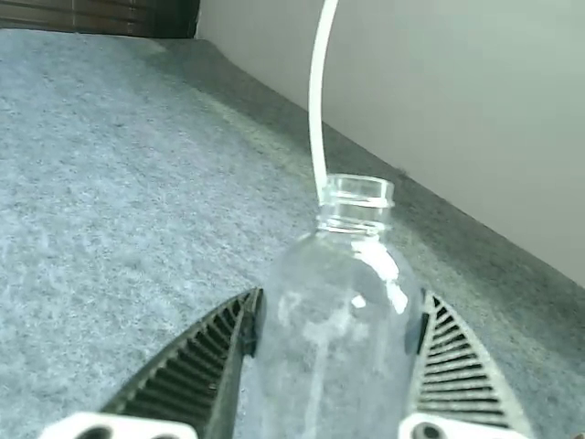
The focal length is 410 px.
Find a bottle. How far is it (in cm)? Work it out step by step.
Pixel: (340, 324)
Endpoints: (264, 301), (420, 323)
Apparent span = sqrt((420 - 264)^2 + (323 - 301)^2) = 158 px
Actual span: about 4.2 cm
Distance from the camera = focal length * actual span / apparent span = 410 * 4.2 / 158 = 10.9 cm
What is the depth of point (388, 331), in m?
0.10
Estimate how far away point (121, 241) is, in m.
0.29
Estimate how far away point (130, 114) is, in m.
0.44
